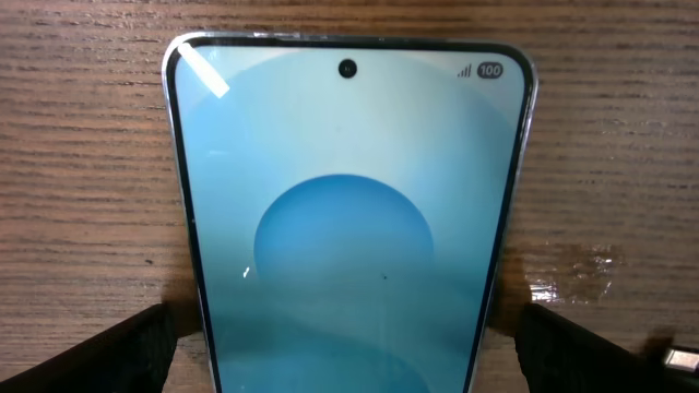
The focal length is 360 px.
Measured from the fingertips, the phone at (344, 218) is 3.4 cm away.
